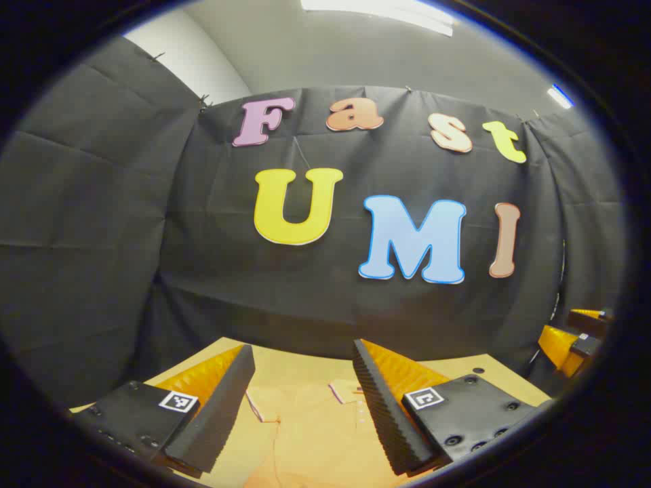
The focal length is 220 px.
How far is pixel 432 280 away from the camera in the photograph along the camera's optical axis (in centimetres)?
62.1

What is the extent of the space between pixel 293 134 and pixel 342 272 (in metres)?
0.57

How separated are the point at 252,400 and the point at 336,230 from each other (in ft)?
1.88

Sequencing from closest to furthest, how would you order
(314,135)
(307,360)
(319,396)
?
(319,396), (307,360), (314,135)

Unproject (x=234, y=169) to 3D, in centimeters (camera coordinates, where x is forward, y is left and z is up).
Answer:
(70.1, 32.6, 31.2)

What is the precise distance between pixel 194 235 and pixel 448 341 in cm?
102.0

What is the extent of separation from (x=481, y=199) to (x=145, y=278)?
1375 mm

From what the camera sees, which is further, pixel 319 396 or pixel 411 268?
pixel 411 268

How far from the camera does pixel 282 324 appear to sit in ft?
2.10

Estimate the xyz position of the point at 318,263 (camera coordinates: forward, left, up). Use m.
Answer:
(0.642, 0.021, -0.067)

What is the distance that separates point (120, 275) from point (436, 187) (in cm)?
124.1

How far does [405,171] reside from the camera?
64.4 cm

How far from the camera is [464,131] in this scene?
623 mm

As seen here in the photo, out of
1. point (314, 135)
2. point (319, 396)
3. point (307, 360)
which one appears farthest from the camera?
point (314, 135)

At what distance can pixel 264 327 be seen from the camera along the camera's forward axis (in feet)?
2.10

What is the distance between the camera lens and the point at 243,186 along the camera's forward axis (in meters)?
0.69

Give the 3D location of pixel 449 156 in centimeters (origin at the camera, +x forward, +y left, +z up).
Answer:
(64.1, -46.3, 35.9)

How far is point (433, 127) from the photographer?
0.64 metres

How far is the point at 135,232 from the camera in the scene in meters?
0.63

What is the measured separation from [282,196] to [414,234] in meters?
0.43

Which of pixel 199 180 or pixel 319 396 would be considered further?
pixel 199 180

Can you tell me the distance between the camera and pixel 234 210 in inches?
26.66

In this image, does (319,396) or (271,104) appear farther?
(271,104)
